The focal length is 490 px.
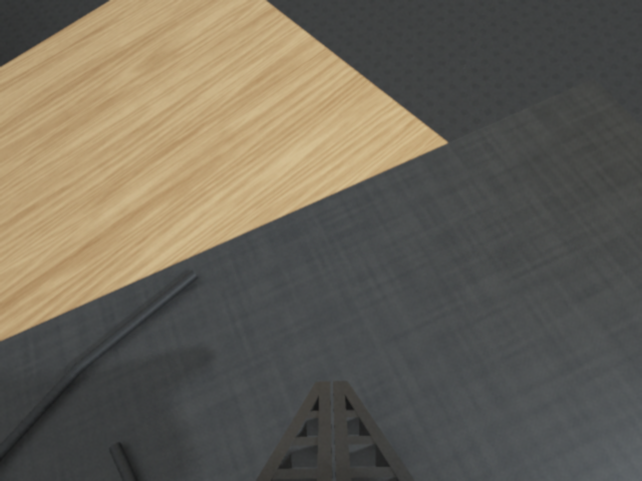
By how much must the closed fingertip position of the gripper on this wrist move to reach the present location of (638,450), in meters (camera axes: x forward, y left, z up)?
(0.029, -0.110, -0.031)

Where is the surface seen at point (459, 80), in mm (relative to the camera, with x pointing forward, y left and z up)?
(1063, -304, 350)

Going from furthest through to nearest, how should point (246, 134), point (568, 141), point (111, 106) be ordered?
point (111, 106) → point (246, 134) → point (568, 141)

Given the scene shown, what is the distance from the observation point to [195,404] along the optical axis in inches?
7.92

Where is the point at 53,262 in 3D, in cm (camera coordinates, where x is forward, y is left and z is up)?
(24.3, 13.4, -1.1)

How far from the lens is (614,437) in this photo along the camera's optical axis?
6.91 inches

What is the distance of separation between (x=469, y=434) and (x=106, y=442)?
5.71 inches

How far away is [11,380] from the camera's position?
21.7 cm

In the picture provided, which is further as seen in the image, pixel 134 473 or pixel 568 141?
pixel 568 141

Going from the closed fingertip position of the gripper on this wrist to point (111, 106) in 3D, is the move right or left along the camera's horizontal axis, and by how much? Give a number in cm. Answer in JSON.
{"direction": "left", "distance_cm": 12.6}

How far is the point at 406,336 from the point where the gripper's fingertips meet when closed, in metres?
0.067

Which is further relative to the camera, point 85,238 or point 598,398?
point 85,238

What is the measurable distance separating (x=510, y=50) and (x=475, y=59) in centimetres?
7.8

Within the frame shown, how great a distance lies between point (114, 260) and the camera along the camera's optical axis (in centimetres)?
23.8

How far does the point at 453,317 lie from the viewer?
20.3cm

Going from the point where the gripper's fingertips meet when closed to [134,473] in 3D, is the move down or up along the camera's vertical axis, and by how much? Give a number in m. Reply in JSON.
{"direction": "down", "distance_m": 0.048}

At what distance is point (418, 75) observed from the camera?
108.5 cm

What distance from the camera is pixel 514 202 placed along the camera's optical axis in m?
0.222

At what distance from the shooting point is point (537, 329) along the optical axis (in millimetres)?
196

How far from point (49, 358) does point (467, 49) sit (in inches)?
43.45

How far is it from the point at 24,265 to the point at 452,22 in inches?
44.82

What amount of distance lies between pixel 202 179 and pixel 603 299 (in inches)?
7.62

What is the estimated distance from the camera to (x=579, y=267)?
0.672ft

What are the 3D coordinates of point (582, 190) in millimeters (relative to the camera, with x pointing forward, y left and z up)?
(220, -118, 23)

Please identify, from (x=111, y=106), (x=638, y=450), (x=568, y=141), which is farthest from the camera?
(x=111, y=106)

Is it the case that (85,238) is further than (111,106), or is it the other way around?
(111,106)

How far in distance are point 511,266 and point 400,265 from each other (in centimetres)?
4.7
